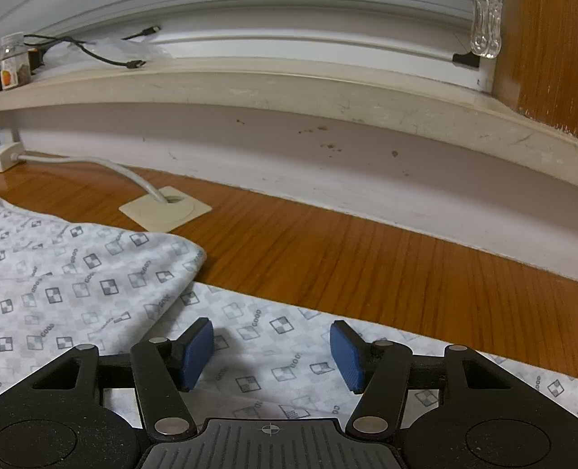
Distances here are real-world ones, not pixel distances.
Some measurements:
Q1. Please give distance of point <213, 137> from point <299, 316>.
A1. distance from point <213, 137> to point <299, 316> is roughly 7.6 inches

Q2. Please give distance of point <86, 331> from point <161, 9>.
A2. distance from point <86, 331> to point <161, 9> is roughly 14.2 inches

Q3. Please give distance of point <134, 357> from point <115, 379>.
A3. distance from point <134, 357> to point <115, 379> is roughly 0.4 inches

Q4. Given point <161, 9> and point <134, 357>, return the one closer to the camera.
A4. Of point <161, 9> and point <134, 357>, the one in front from the camera's view is point <134, 357>.

